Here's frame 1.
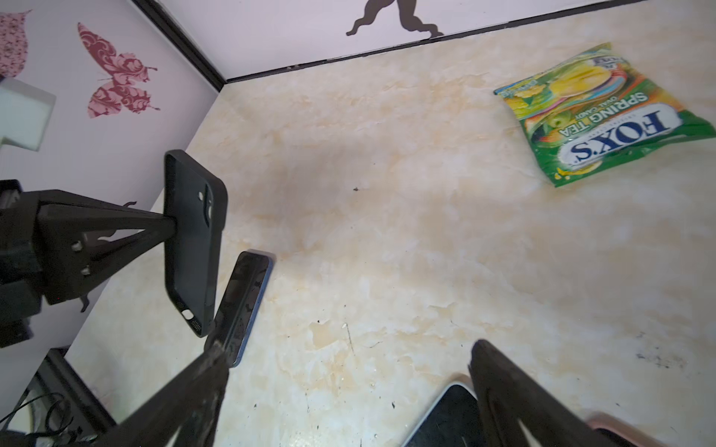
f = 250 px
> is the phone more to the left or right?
left
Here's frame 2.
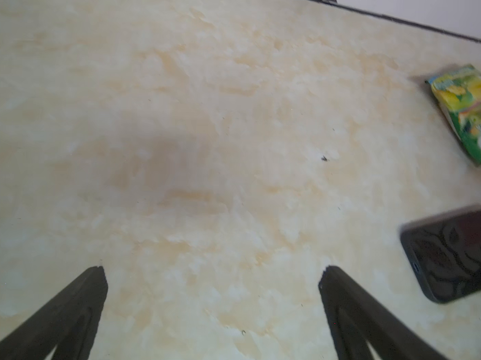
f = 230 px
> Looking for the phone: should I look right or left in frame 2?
right
